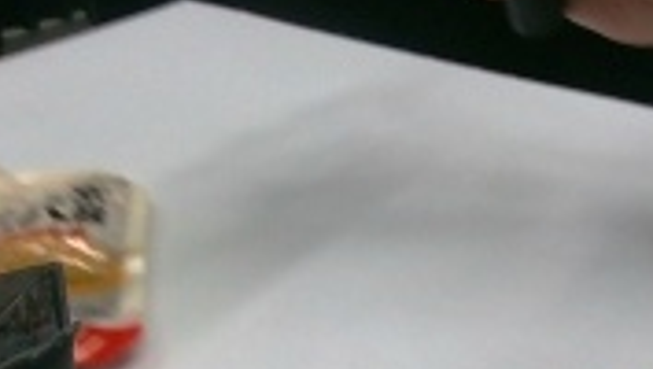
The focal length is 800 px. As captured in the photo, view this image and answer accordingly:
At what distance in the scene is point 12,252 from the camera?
0.348 m

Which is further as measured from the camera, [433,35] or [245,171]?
[433,35]

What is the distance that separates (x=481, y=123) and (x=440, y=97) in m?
0.051

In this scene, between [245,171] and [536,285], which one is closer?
[536,285]

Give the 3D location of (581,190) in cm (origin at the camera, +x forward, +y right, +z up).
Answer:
(44.4, 14.3, -0.3)

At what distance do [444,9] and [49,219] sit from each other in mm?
1040

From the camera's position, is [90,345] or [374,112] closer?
[90,345]

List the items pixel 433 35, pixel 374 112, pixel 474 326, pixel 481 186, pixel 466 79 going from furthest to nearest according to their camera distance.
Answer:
pixel 433 35 > pixel 466 79 > pixel 374 112 > pixel 481 186 > pixel 474 326

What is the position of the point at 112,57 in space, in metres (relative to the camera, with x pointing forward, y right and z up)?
(0.619, -0.156, 0.092)

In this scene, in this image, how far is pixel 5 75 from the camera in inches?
22.99

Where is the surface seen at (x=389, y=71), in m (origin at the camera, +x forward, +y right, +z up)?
(0.605, 0.048, 0.082)

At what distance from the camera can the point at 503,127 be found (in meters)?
0.517

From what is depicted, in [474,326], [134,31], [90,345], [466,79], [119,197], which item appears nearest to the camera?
[90,345]

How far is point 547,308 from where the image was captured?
345 millimetres

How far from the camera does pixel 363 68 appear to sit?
1.997 ft

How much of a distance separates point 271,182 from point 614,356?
209 millimetres

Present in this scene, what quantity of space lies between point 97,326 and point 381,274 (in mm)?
128

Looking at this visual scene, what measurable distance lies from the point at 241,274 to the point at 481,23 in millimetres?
1004

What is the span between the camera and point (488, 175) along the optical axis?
458 mm

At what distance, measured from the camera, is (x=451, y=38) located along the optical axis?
52.12 inches

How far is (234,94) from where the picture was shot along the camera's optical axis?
560mm

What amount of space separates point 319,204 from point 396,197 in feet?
0.140

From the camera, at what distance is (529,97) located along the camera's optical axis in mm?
565
